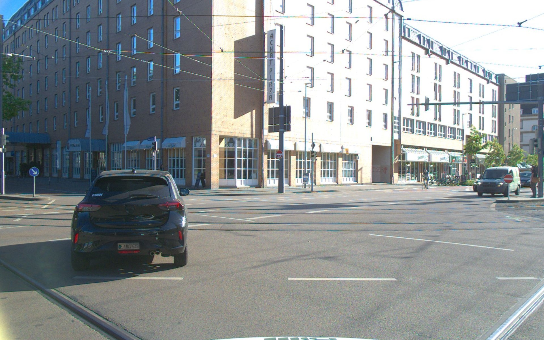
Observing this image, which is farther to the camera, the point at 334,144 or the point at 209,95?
the point at 334,144

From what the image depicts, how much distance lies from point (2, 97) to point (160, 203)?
87.4 feet

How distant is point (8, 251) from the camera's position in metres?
8.72

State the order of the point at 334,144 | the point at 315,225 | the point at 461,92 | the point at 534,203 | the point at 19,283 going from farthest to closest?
the point at 461,92, the point at 334,144, the point at 534,203, the point at 315,225, the point at 19,283

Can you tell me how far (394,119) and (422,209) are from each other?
4059cm

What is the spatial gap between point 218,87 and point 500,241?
1070 inches

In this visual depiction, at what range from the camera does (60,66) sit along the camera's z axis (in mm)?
59427

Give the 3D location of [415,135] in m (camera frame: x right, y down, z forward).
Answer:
(18.39, -4.08, 60.56)

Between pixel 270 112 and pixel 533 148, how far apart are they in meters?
17.7

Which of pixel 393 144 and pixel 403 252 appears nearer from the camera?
pixel 403 252

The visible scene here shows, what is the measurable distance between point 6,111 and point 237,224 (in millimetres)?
24253

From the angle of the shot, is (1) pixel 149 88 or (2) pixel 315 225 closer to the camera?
(2) pixel 315 225

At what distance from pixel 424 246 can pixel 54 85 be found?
62.3 m

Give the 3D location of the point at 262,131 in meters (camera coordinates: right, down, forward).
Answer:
(-1.18, -2.84, 37.67)

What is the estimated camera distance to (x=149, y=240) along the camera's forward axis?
626 centimetres

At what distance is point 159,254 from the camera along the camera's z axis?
21.5ft

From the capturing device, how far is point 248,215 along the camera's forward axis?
49.4ft

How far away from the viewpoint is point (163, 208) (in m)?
6.48

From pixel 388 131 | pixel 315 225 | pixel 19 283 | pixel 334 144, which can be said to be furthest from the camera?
pixel 388 131

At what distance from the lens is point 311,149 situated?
42229mm

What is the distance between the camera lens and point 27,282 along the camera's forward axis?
20.5 ft

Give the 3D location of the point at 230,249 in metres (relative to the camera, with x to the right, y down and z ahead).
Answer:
(-0.90, 1.51, 8.86)

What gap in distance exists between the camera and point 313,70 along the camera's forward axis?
4316 cm
